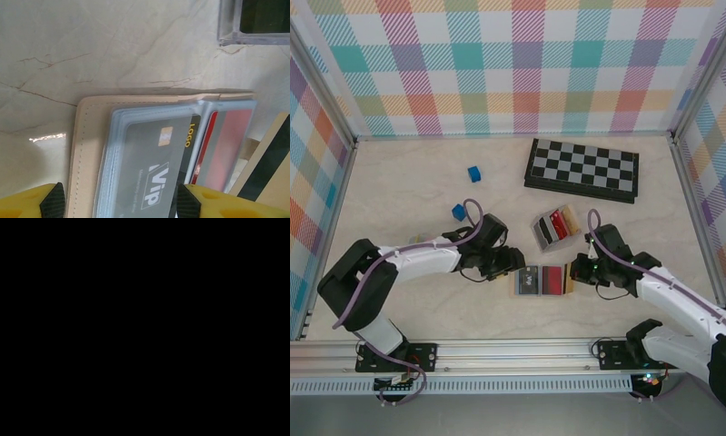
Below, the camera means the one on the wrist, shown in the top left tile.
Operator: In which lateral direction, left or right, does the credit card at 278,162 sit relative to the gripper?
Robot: Right.
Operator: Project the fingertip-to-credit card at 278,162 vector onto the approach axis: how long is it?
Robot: 0.064 m.
